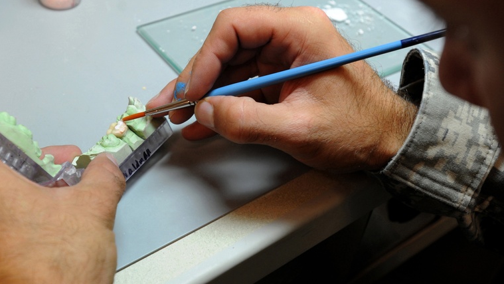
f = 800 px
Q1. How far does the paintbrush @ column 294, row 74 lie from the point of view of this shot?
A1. 43.0 cm

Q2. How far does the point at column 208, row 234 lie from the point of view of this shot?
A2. 41.4 cm

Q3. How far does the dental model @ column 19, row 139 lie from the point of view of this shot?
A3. 41.4 cm

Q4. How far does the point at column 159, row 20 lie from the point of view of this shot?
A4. 53.2 cm

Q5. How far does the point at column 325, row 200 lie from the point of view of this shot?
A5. 43.3 cm

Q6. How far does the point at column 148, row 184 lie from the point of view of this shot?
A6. 43.8 cm

